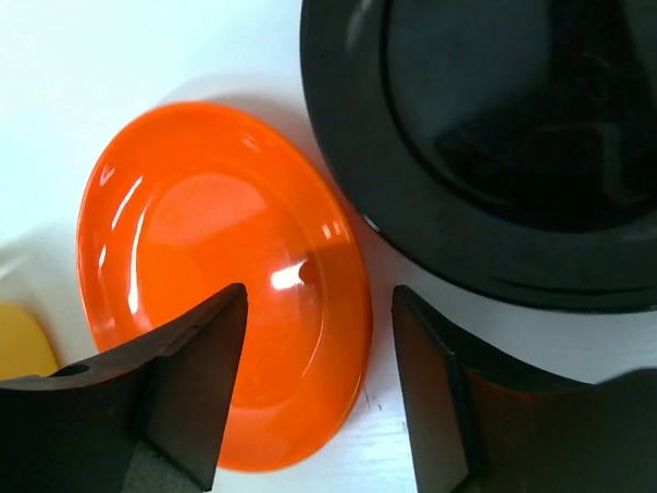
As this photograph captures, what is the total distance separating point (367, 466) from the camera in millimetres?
165

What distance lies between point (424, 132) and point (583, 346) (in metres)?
0.078

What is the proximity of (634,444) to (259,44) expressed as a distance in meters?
0.159

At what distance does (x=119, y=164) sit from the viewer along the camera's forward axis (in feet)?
0.596

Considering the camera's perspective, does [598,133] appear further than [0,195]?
No

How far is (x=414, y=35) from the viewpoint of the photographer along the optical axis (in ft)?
0.400

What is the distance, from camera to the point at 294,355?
165mm

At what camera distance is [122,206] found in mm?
193

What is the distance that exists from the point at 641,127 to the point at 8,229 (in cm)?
30.9

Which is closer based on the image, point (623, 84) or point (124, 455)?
point (124, 455)

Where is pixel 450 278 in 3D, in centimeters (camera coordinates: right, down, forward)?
(3.5, 0.9, 12.3)

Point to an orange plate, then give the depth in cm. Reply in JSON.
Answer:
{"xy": [211, 266], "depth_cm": 17.8}

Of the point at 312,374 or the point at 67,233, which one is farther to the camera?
the point at 67,233

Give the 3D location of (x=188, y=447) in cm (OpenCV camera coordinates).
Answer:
(-3.0, 4.4, 9.3)

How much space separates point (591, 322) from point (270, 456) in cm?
12.7

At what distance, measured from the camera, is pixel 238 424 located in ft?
0.599

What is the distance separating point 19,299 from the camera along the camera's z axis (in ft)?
0.858

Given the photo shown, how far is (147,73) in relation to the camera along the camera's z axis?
7.19 inches
